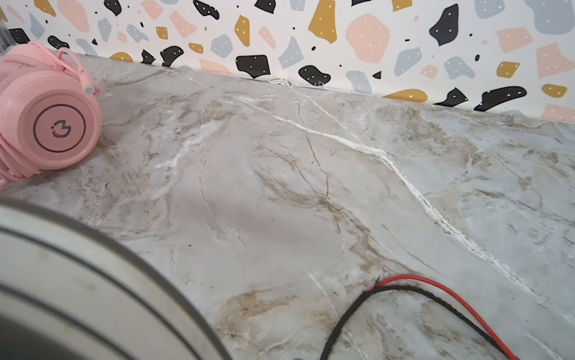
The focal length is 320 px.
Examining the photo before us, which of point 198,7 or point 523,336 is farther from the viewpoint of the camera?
point 198,7

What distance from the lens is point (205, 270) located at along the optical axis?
267 mm

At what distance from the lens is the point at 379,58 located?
18.27 inches

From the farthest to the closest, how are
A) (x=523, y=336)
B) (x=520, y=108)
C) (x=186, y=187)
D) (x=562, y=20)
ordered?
(x=520, y=108) > (x=562, y=20) > (x=186, y=187) > (x=523, y=336)

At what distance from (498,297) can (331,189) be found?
0.160 m

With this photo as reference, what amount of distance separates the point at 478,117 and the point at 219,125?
325 millimetres

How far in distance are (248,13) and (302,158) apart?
0.239 meters

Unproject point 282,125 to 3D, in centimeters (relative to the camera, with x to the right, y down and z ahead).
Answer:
(-0.9, -6.4, 41.1)

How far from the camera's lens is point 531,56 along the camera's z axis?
419mm

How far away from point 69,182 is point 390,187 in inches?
13.78

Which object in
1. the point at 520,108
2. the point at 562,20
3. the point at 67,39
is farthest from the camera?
the point at 67,39

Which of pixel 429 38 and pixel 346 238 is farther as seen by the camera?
pixel 429 38

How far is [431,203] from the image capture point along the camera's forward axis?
0.326m

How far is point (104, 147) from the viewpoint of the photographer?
0.376 m

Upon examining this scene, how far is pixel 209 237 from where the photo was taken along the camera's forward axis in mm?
291

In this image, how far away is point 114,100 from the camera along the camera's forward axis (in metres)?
0.447

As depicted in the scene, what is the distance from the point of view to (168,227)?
29.7 cm

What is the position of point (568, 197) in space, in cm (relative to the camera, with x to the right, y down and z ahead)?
(27.1, 1.7, 33.6)

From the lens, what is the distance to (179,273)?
264mm

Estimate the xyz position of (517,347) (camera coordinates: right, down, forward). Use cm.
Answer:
(16.1, 11.1, 23.6)

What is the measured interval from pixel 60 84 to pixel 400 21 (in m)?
0.403

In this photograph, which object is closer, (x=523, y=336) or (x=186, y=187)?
(x=523, y=336)

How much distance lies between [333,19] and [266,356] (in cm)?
39.9
